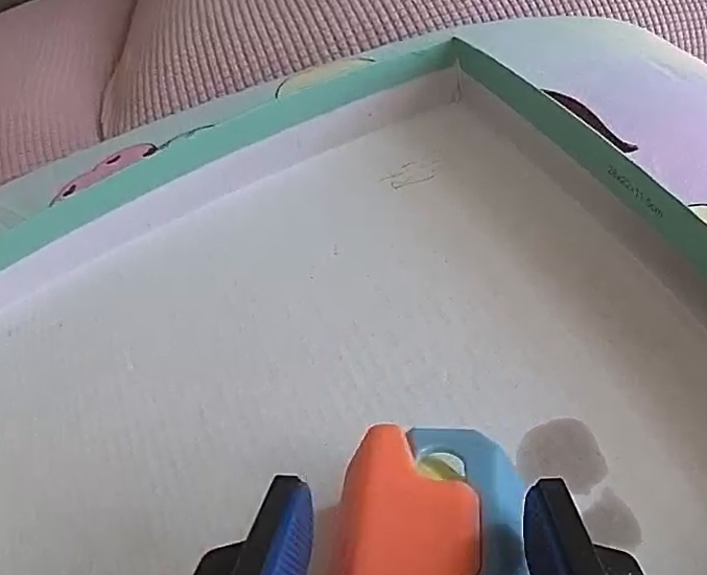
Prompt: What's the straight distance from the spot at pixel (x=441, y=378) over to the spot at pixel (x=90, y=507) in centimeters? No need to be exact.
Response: 11 centimetres

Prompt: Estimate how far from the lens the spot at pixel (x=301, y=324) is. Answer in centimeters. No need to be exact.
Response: 21 centimetres

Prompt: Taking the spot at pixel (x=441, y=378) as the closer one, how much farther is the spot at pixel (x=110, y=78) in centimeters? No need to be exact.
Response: 34 centimetres

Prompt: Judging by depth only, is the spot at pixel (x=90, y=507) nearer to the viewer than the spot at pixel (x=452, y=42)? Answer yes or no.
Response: yes

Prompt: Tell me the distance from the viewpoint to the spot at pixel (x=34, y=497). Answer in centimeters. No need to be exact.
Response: 18 centimetres

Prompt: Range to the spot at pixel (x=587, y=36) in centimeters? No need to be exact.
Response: 33 centimetres

